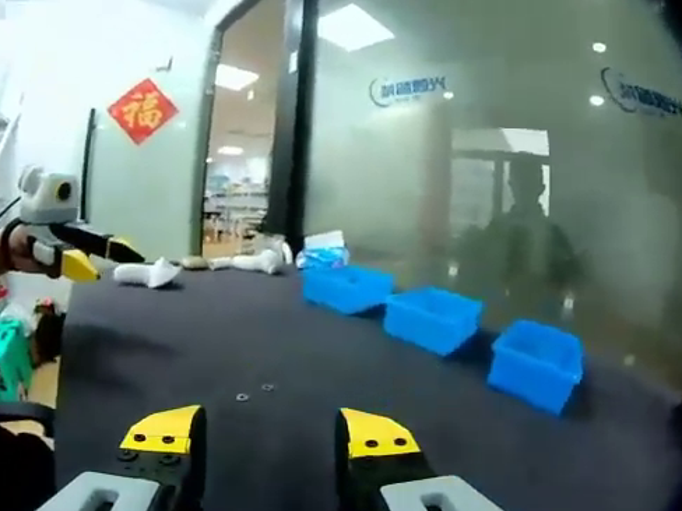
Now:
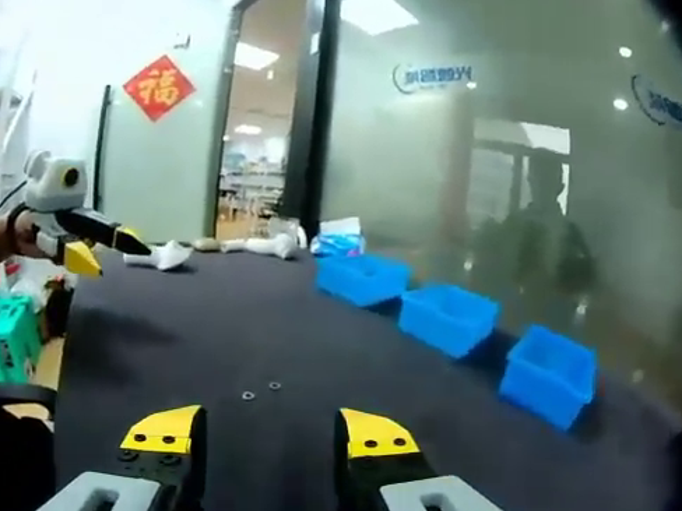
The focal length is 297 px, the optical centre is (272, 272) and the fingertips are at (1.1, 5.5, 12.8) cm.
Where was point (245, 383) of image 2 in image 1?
[239, 386]
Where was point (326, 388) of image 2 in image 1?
[318, 388]
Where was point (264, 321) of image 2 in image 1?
[254, 331]
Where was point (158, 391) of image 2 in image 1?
[155, 401]
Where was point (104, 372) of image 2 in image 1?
[101, 383]
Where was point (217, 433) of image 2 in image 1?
[215, 434]
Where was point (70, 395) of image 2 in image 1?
[69, 405]
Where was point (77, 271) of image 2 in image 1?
[75, 278]
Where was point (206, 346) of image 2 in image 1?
[199, 357]
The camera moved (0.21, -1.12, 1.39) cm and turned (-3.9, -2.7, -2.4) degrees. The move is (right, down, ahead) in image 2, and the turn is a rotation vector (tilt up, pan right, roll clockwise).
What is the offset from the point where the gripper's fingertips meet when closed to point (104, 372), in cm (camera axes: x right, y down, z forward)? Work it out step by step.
Match in image 1: (101, 383)
Lens distortion: too large to triangulate
Depth by eye ≈ 23.0 cm
Right of the camera ≈ -15.5 cm
Down from the camera ≈ 9.2 cm
From the fingertips = (right, down, depth) − fingertips = (-15.5, 9.2, 23.0) − (1.1, 5.5, 12.8) = (-16.6, 3.7, 10.2) cm
Is that point where the fingertips would close? no
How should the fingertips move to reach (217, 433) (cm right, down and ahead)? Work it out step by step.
Match in image 1: (215, 434)
Lens distortion: noticeable, but triangulation still works here
Corrected for the turn = (215, 434) rotated by (3.9, 2.7, 2.4) degrees = (225, 405)
Disparity in y = 405 − 433 = -28 px
Pixels from centre = 405 − 272 = 133 px
Depth = (focal length × move down − pixels from centre × move ahead) / disparity = (297 × (-1.12) − 133 × 1.39) / (-28) = (-332.64 − 184.87) / (-28) = -517.51 / (-28) = 18.5 cm
Right of the camera ≈ -3.9 cm
Down from the camera ≈ 11.4 cm
From the fingertips = (right, down, depth) − fingertips = (-3.9, 11.4, 18.5) − (1.1, 5.5, 12.8) = (-5.0, 5.9, 5.7) cm
Is that point where the fingertips would close? no
